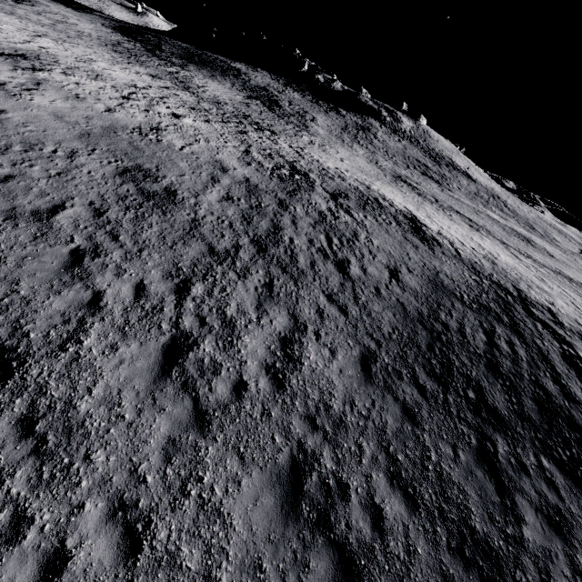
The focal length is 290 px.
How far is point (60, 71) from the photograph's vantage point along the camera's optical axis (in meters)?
17.9

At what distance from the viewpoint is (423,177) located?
51469mm

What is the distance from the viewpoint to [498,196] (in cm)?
6538

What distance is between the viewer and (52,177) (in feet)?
33.6

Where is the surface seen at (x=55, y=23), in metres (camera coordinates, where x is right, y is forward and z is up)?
(-30.49, 37.75, 34.74)

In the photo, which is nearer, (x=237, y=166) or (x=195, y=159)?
(x=195, y=159)

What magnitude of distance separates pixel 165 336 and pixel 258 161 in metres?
15.4

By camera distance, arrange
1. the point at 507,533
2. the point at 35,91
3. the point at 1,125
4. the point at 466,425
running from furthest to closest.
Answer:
the point at 35,91 → the point at 1,125 → the point at 466,425 → the point at 507,533

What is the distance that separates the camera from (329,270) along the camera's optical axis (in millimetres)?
12508

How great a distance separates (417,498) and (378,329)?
524 cm

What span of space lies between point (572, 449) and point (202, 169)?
1873 centimetres

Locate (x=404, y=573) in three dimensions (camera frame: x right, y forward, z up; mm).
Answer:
(2251, 5785, -5613)

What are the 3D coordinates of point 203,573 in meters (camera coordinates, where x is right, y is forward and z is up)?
(-1.48, 4.90, -4.76)

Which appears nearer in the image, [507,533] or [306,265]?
[507,533]

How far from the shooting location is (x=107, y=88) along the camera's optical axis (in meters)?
18.9

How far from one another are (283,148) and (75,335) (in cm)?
2409

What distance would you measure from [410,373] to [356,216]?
37.3 feet

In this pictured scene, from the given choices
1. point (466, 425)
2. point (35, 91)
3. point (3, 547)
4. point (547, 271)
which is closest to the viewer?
point (3, 547)

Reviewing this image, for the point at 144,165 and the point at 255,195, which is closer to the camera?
the point at 144,165

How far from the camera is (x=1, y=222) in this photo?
8.19 meters

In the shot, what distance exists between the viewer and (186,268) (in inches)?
377

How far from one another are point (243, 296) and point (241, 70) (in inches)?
2782

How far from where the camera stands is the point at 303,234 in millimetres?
13977
